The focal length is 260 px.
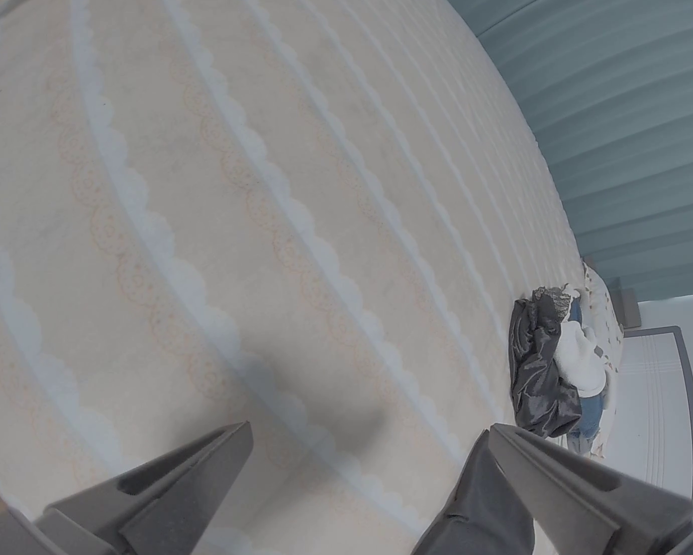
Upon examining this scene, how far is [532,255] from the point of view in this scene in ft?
1.380

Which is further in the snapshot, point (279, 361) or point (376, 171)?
point (376, 171)

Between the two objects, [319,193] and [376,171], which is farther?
[376,171]

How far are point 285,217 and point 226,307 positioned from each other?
64mm

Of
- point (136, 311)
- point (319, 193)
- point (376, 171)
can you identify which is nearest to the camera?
point (136, 311)

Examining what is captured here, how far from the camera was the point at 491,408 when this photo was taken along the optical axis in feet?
0.802

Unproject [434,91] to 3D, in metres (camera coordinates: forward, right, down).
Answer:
(0.327, 0.123, -0.275)

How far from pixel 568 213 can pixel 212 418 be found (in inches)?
64.93

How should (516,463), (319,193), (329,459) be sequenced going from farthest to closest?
(319,193), (329,459), (516,463)

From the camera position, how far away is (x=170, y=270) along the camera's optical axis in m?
0.114

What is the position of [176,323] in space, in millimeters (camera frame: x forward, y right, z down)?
(111, -81, 20)

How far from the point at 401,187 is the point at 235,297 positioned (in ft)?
0.555

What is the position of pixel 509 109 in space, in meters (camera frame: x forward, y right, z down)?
(0.656, 0.498, -0.544)

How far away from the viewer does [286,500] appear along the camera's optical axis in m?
0.114

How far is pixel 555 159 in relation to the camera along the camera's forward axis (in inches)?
40.68

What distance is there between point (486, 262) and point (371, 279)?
0.618 feet

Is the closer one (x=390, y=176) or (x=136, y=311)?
(x=136, y=311)

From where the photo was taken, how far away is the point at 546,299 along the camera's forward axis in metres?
0.294

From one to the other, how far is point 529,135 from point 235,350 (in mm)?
1118

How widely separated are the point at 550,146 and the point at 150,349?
160.7cm

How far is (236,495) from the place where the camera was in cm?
10.1

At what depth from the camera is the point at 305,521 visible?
11.4 centimetres

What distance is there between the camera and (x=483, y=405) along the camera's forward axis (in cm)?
23.5
